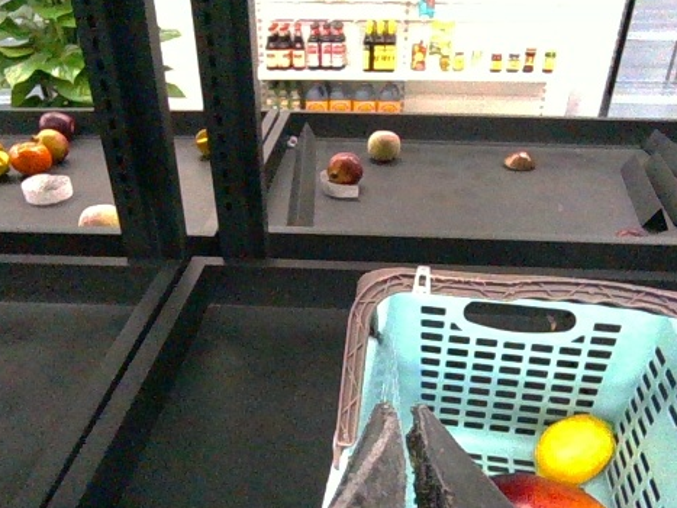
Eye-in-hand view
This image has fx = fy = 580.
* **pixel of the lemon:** 574,449
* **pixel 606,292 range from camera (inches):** 14
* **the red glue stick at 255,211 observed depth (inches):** Red glue stick not found.
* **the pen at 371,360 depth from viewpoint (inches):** Not found.
